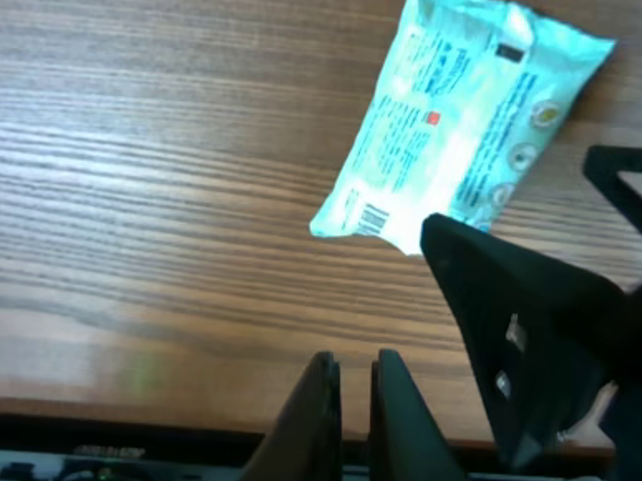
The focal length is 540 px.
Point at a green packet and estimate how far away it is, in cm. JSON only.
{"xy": [488, 65], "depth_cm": 20.5}
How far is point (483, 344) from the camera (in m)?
0.174
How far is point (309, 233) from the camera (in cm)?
28.1
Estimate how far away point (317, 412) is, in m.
0.070
